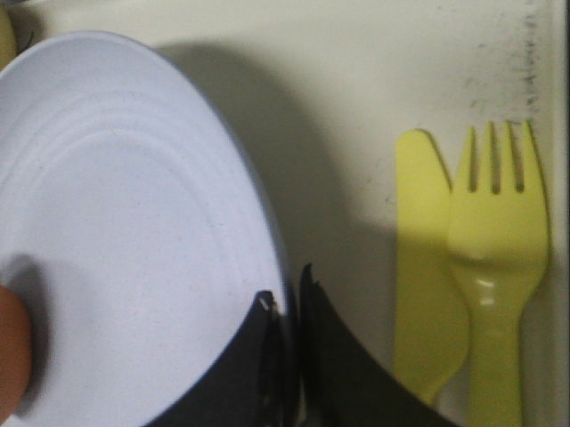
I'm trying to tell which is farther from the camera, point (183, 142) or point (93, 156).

point (93, 156)

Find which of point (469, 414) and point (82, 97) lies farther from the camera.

point (82, 97)

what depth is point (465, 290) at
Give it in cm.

12.8cm

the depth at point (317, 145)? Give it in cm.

16.3cm

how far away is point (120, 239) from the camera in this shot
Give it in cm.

18.2cm

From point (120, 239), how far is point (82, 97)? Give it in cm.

6.0cm

